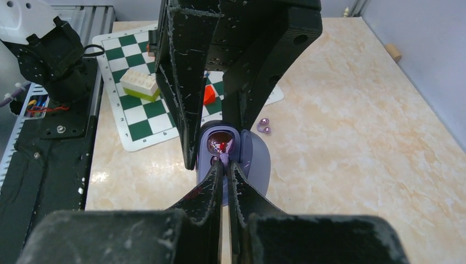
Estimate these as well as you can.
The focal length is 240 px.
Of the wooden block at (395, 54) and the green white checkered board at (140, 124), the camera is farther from the wooden block.
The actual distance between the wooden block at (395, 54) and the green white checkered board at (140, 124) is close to 66 cm.
